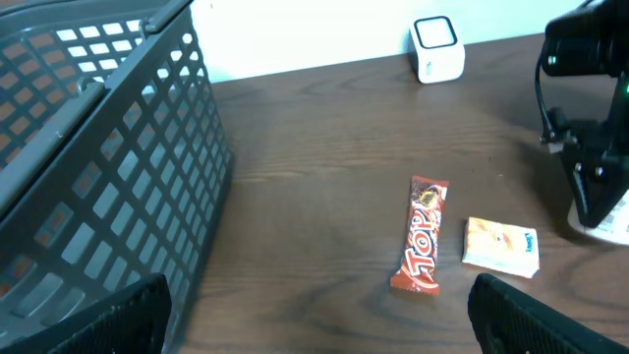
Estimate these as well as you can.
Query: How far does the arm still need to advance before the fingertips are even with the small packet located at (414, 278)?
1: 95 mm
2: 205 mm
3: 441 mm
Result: 2
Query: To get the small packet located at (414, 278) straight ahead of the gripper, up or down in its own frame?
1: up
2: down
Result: 2
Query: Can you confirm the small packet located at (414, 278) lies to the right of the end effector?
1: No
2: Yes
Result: 2
